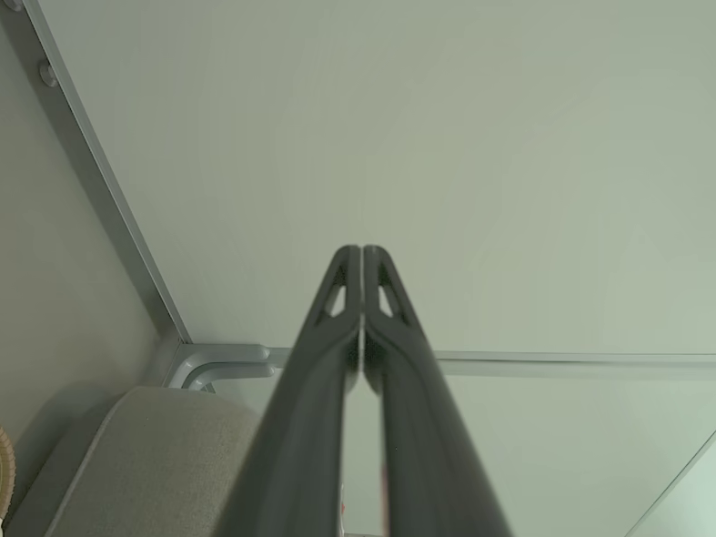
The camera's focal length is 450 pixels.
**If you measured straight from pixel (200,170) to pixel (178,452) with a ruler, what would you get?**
38.6 cm

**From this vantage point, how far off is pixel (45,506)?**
54.8 cm

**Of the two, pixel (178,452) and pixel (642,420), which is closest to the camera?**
pixel (178,452)

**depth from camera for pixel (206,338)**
89.4 cm

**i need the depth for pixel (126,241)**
80.9 cm

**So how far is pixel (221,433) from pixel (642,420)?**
85.7 cm

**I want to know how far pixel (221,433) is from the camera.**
61.8 cm

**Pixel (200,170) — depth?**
63.1 cm

